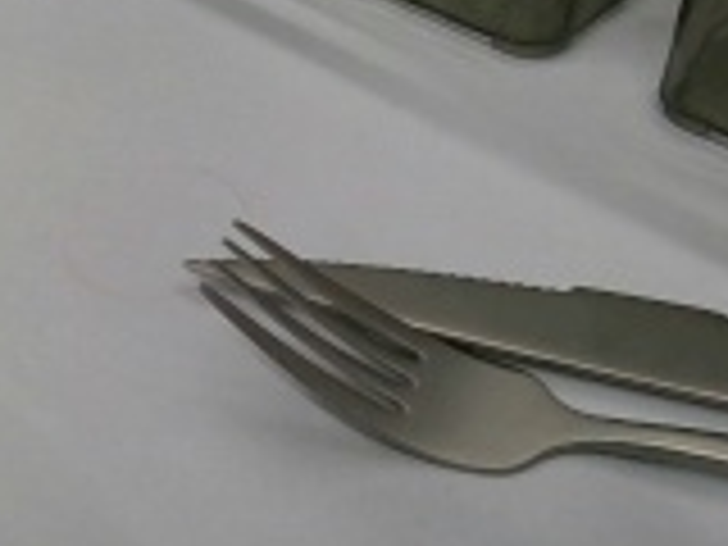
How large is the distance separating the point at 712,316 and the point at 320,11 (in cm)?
12.6

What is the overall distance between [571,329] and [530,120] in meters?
0.061

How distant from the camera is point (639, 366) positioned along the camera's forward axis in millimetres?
173

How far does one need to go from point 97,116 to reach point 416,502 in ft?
0.408

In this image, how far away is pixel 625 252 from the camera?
19.4 cm

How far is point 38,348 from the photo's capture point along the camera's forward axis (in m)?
0.179

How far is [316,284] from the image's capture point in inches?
7.32

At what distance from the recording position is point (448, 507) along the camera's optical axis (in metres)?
0.156

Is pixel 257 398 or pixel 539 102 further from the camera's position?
pixel 539 102

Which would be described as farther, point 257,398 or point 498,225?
point 498,225

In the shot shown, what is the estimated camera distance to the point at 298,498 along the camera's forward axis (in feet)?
0.513

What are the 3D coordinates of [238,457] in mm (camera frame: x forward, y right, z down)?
(162, -21, 31)

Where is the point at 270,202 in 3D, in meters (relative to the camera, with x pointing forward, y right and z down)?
(0.206, -0.020, -0.014)

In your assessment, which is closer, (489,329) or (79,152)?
(489,329)

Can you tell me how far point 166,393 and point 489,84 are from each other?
108mm

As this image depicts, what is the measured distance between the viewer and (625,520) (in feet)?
0.507

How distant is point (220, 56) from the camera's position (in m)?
0.243
